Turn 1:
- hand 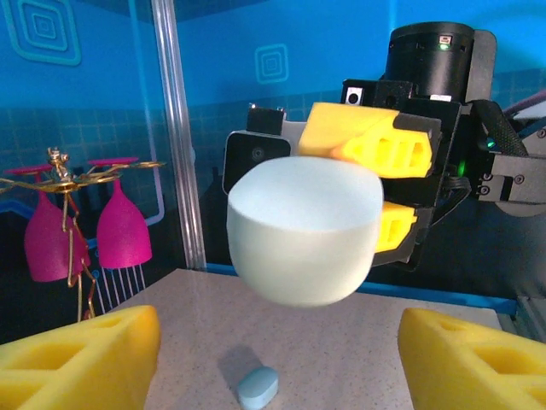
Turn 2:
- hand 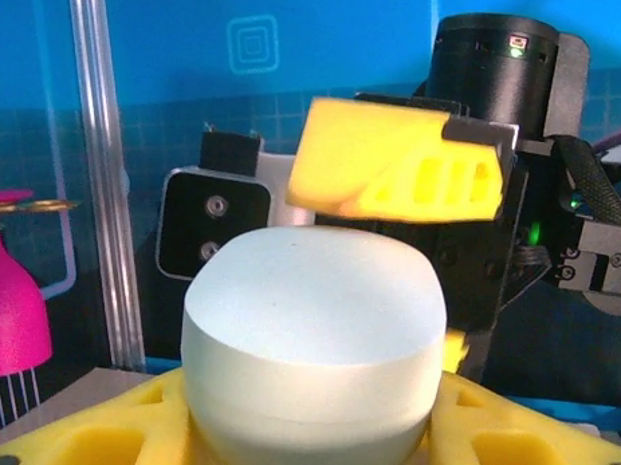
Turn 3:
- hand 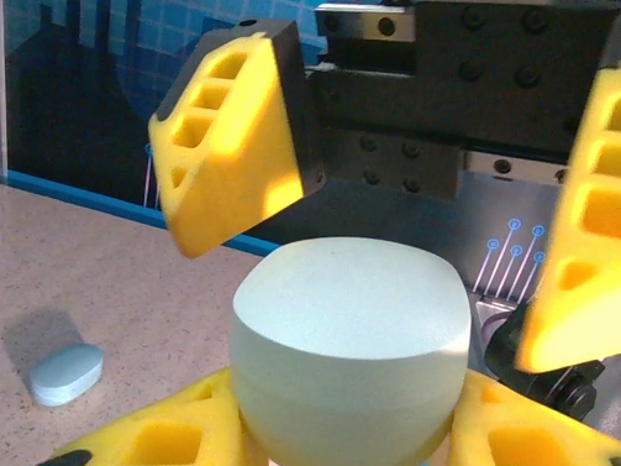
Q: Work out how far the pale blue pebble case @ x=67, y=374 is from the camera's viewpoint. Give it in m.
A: 0.404
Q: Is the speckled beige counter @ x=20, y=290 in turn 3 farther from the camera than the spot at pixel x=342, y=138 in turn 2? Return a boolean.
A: True
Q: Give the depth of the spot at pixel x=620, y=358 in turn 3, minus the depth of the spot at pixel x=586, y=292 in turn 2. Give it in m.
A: 0.423
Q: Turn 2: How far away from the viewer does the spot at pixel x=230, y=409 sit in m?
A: 0.067
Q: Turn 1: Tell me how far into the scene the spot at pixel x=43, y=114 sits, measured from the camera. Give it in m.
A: 0.550
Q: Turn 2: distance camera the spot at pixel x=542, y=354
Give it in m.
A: 0.673
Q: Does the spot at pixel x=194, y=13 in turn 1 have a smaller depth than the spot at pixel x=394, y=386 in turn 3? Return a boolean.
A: False
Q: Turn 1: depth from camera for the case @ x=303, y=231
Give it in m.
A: 0.082
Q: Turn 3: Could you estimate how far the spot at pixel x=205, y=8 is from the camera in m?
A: 0.646
